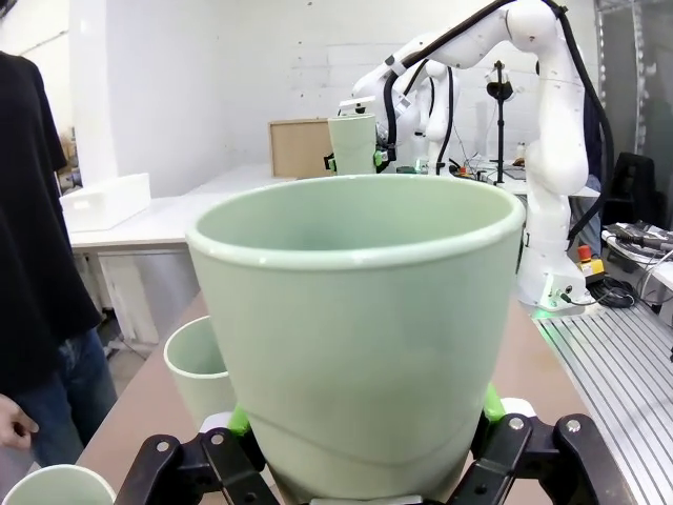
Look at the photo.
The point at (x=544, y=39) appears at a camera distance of 55.4 centimetres.
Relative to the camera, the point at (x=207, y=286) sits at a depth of 7.1 centimetres.
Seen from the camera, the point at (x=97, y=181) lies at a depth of 165.0 centimetres.
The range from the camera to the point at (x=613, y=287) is 88.8 centimetres.
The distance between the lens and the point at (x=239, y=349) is 7.2 centimetres.
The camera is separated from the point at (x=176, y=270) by 231.1 centimetres.
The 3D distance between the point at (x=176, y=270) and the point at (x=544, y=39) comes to 231.3 centimetres.
